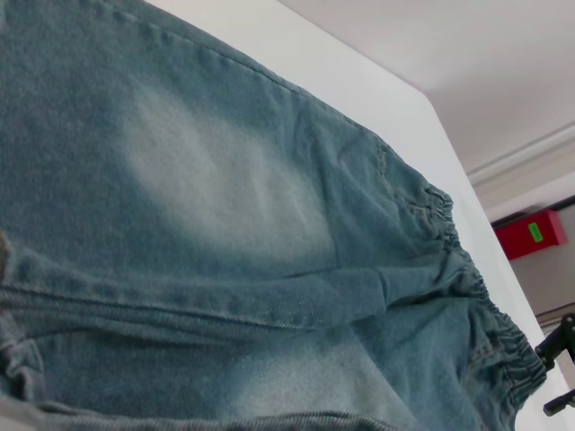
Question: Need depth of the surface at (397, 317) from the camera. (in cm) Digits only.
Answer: 37.8

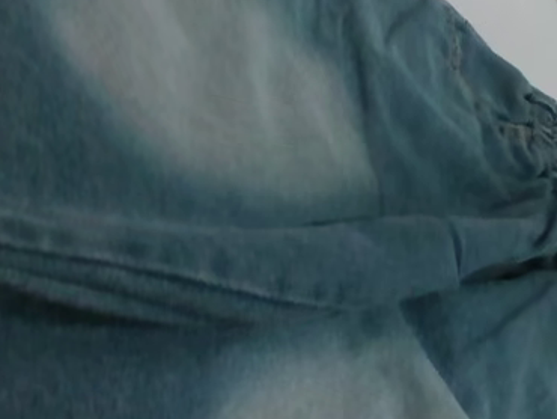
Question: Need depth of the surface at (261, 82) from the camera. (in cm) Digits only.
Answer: 34.9

